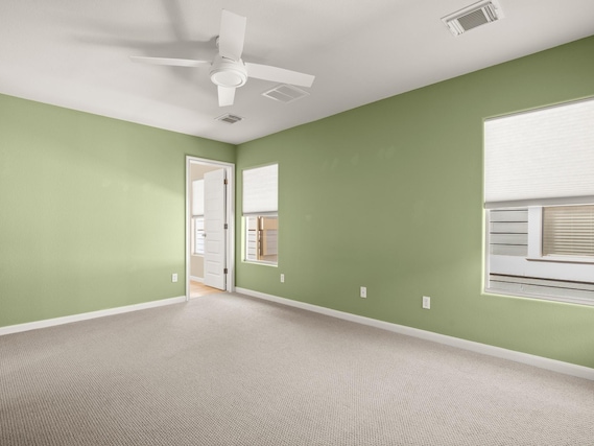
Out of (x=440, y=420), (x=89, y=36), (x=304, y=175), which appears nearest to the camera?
(x=440, y=420)

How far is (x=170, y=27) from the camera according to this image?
2.28 m

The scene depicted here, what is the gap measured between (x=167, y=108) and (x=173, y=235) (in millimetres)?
1951

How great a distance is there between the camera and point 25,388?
2.34 meters

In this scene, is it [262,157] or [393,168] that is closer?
[393,168]

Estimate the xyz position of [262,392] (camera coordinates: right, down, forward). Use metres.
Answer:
(-0.25, 1.22, 2.26)

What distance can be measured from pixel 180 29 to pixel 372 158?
237cm

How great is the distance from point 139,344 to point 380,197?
120 inches

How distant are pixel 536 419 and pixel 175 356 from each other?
2.77m

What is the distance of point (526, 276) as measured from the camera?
5733 mm

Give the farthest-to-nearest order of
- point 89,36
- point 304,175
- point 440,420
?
point 304,175
point 89,36
point 440,420

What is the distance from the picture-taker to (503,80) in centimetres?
280

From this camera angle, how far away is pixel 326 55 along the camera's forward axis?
2.70 metres

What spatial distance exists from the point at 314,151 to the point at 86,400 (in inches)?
142

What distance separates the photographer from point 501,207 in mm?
2822

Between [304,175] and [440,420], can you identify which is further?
[304,175]

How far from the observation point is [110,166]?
4.30 m

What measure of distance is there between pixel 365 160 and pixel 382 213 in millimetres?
696

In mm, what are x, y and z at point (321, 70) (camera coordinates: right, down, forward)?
(229, -1436, 2950)

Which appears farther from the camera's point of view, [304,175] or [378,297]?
[304,175]

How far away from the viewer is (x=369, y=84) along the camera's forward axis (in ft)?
10.6

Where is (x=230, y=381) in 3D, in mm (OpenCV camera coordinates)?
(-511, 1220, 2419)

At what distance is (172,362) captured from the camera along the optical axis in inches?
109
